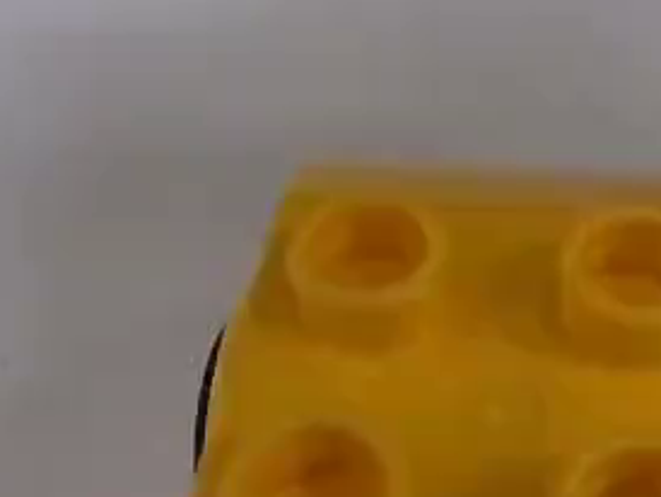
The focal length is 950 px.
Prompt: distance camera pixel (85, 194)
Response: 15.3cm.

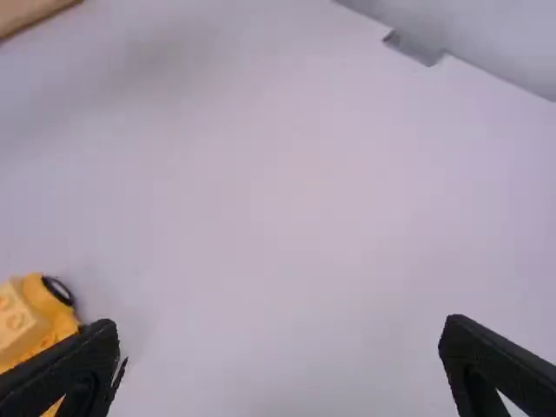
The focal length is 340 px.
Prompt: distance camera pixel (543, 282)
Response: 24.5cm.

